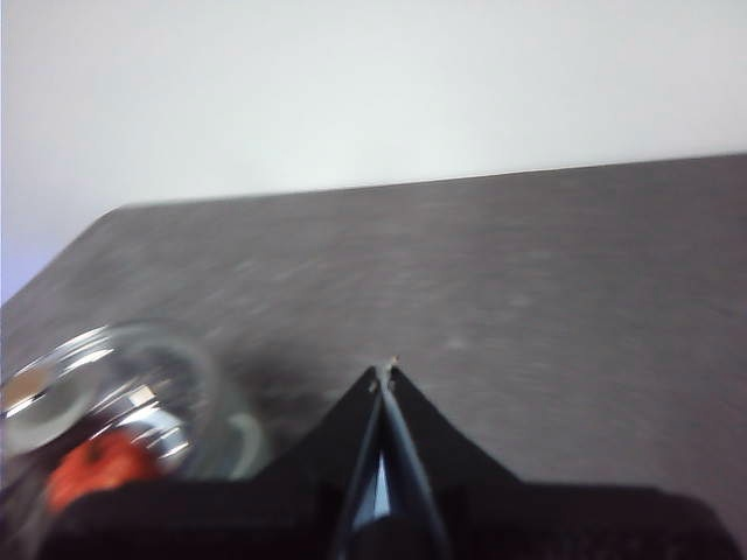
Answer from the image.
Looking at this image, is the gripper to the left of the pumpkin? No.
is the lidded steamer within 290 millimetres of the gripper fingertips, measured straight-line? No.
Gripper should approach the pumpkin. Up or down in the image? Down.
